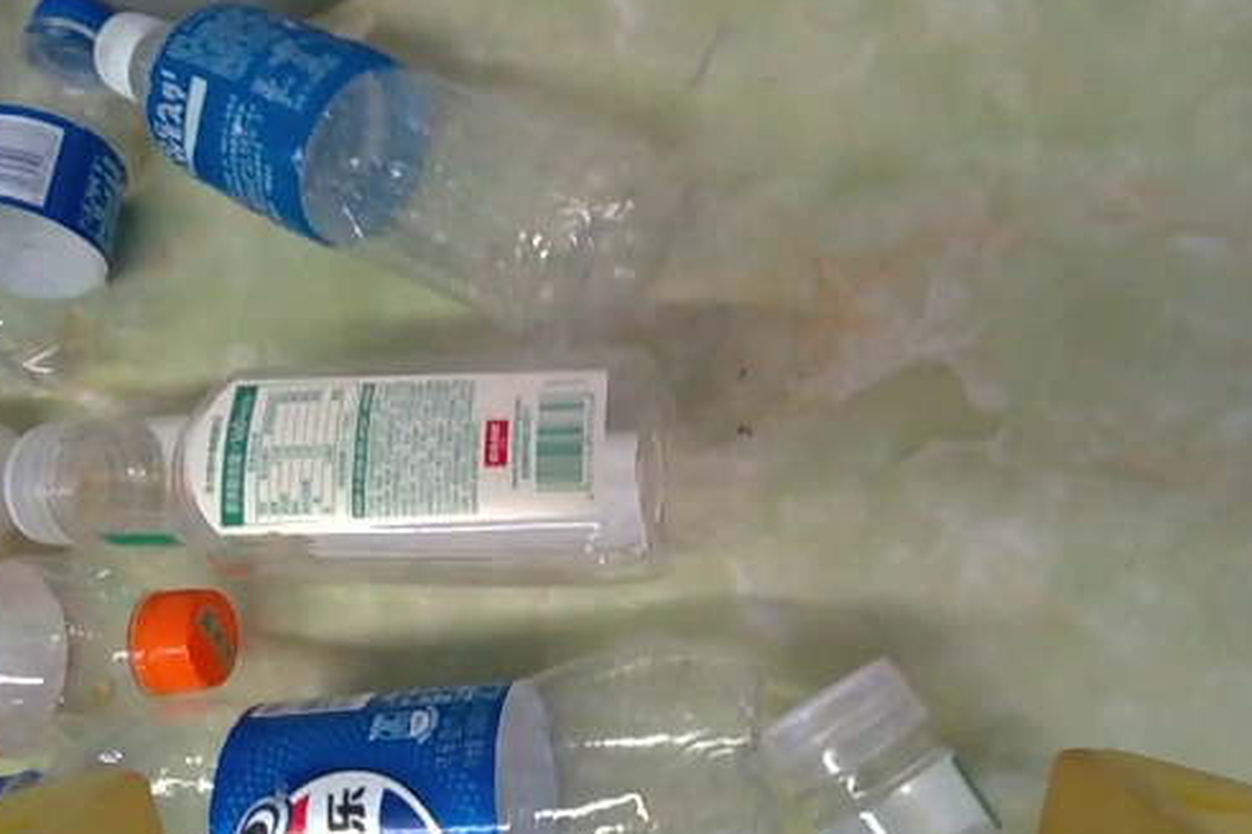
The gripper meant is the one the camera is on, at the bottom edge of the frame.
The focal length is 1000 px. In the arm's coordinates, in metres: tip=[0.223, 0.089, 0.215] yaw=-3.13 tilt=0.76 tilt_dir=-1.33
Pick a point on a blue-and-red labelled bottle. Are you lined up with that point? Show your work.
Blue-and-red labelled bottle: at (447, 791)
Where the gripper would land, going straight down: (743, 760)
Offset right in the image ≈ -0.070 m
Offset up in the image ≈ -0.005 m
Image right, in the arm's axes = (cos(yaw), sin(yaw)) = (cos(-3.13), sin(-3.13)) = (-1.000, -0.012)
Image up, in the arm's axes = (-sin(yaw), cos(yaw)) = (0.012, -1.000)
Move = offset right * image right + offset up * image up = -0.070 * (-1.000, -0.012) + (-0.005) * (0.012, -1.000) = (0.070, 0.006) m
Goal = tip + move = (0.223, 0.089) + (0.070, 0.006) = (0.293, 0.095) m
Distance to move = sqrt(0.070^2 + 0.006^2) = 0.070 m
Lined up (within 0.02 m)? 0.070 >= 0.02, so no
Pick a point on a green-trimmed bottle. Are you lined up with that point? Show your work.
Green-trimmed bottle: at (931, 830)
Where the gripper would land, going straight down: (743, 760)
Offset right in the image ≈ 0.043 m
Offset up in the image ≈ -0.016 m
Image right, in the arm's axes = (cos(yaw), sin(yaw)) = (cos(-3.13), sin(-3.13)) = (-1.000, -0.012)
Image up, in the arm's axes = (-sin(yaw), cos(yaw)) = (0.012, -1.000)
Move = offset right * image right + offset up * image up = 0.043 * (-1.000, -0.012) + (-0.016) * (0.012, -1.000) = (-0.043, 0.015) m
Goal = tip + move = (0.223, 0.089) + (-0.043, 0.015) = (0.180, 0.104) m
Distance to move = sqrt((-0.043)^2 + 0.015^2) = 0.046 m
Lined up (within 0.02 m)? 0.046 >= 0.02, so no
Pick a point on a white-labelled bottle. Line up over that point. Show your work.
White-labelled bottle: at (409, 468)
Where the gripper would land, going straight down: (743, 760)
Offset right in the image ≈ -0.078 m
Offset up in the image ≈ 0.074 m
Image right, in the arm's axes = (cos(yaw), sin(yaw)) = (cos(-3.13), sin(-3.13)) = (-1.000, -0.012)
Image up, in the arm's axes = (-sin(yaw), cos(yaw)) = (0.012, -1.000)
Move = offset right * image right + offset up * image up = -0.078 * (-1.000, -0.012) + 0.074 * (0.012, -1.000) = (0.079, -0.073) m
Goal = tip + move = (0.223, 0.089) + (0.079, -0.073) = (0.302, 0.016) m
Distance to move = sqrt(0.079^2 + (-0.073)^2) = 0.108 m
Already lined up (within 0.02 m)? 0.108 >= 0.02, so no
